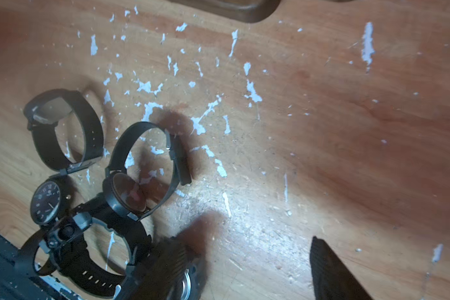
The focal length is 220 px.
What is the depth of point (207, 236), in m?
0.185
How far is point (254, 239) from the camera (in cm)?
17.4
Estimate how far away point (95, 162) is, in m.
0.214
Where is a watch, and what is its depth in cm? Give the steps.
Position in the image: (52, 105)
Opposite edges: (33, 142), (97, 116)
Apparent size = sqrt((97 - 33)**2 + (142 - 116)**2) = 69 px
Physical size ~ 6.3 cm
Distance from the camera = focal length * physical size / apparent size = 220 * 6.3 / 69 = 20.1 cm
